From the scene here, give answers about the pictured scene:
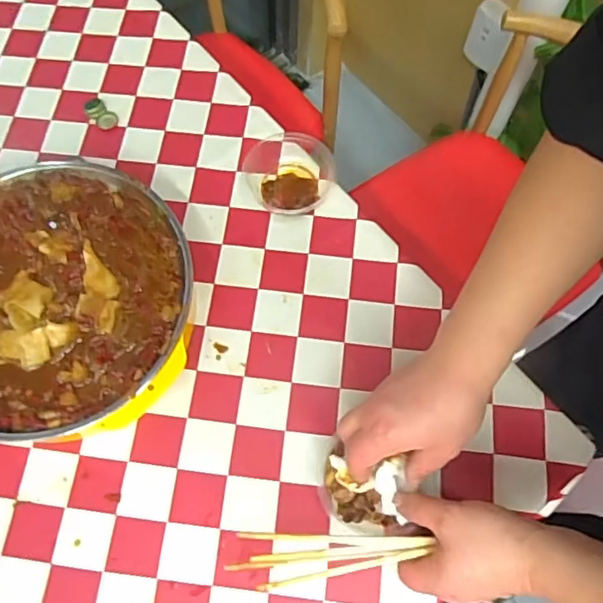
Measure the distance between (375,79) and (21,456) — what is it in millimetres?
1341

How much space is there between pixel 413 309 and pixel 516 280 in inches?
8.85

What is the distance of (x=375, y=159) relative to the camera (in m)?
1.62

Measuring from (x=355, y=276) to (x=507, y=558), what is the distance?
1.083ft

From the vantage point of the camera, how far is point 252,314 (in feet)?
2.08

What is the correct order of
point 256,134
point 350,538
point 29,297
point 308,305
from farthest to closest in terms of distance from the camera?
point 256,134 > point 308,305 > point 29,297 > point 350,538

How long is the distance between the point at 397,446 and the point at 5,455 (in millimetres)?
401

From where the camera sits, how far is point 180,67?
0.78 m

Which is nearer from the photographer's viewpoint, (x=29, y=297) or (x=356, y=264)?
(x=29, y=297)

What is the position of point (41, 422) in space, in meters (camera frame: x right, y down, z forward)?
(-0.247, 0.114, 0.520)

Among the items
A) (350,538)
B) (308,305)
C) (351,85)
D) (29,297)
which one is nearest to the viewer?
(350,538)

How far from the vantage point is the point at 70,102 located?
29.32 inches

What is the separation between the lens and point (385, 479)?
20.74 inches

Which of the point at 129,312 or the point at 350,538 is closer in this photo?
the point at 350,538

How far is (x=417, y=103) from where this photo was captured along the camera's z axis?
1.59m

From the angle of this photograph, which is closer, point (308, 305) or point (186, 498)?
point (186, 498)

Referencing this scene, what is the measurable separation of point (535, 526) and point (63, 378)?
436 millimetres

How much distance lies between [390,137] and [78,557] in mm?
1373

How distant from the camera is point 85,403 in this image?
0.53 metres

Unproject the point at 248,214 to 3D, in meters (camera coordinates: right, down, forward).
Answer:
(-0.065, -0.106, 0.684)

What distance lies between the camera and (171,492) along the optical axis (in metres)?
0.56

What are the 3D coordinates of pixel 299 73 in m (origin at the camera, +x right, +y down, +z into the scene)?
(-0.010, -0.722, 1.784)

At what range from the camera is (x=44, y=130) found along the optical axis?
0.73 meters
